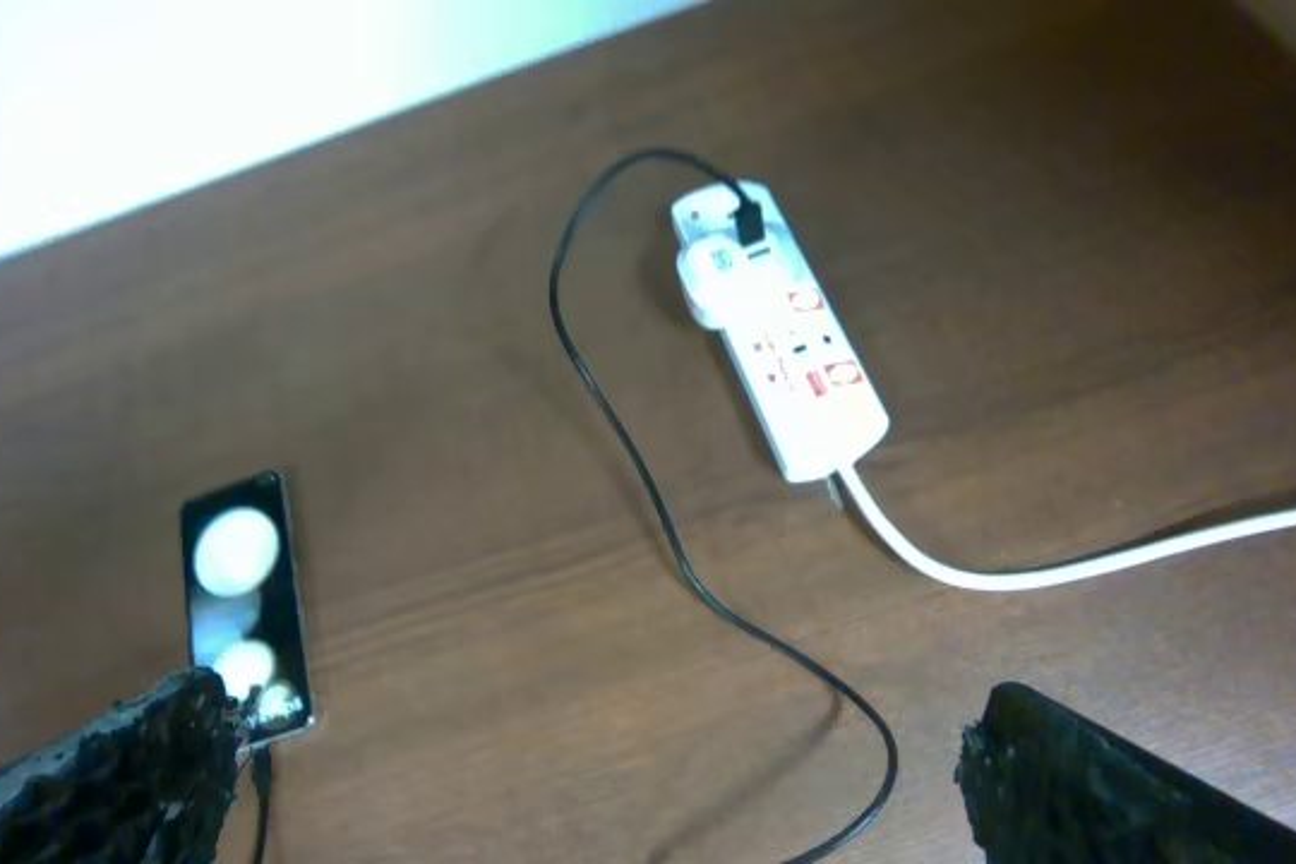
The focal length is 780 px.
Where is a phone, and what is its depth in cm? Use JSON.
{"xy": [236, 519], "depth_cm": 49.7}
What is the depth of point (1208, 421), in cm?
44.2
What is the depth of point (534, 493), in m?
0.482
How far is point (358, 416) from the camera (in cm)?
52.4
